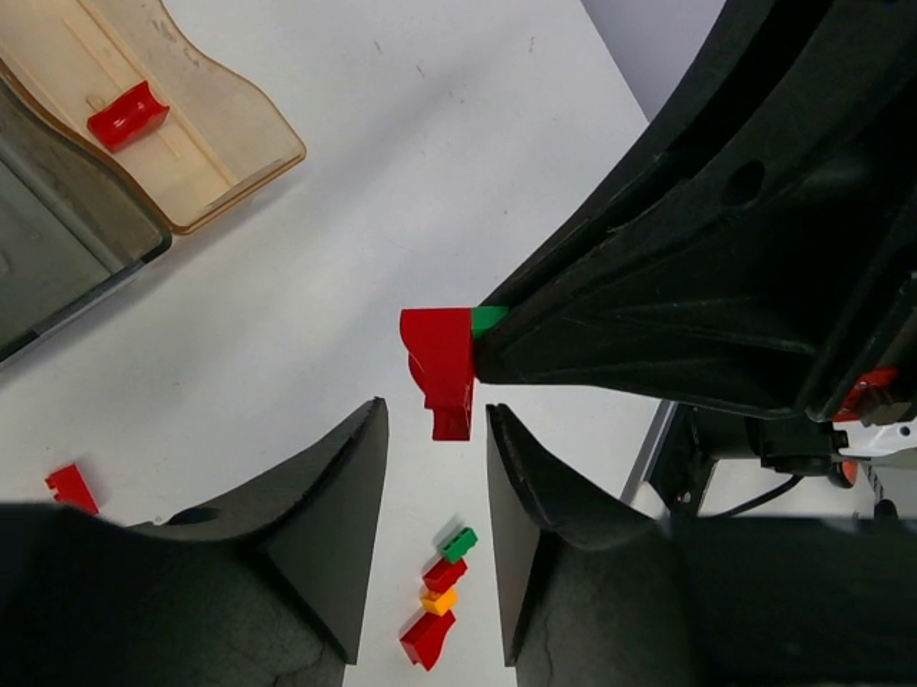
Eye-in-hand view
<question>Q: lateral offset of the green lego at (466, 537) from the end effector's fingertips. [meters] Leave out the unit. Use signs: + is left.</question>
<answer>-0.011</answer>
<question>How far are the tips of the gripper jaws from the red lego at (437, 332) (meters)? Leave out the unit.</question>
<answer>0.022</answer>
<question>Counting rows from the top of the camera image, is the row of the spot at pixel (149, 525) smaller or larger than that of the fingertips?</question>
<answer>larger</answer>
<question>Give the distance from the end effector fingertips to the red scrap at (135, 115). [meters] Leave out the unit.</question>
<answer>0.233</answer>
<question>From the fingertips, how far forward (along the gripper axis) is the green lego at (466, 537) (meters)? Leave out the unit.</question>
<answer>0.052</answer>
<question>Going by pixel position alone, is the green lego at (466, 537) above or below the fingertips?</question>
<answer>below</answer>
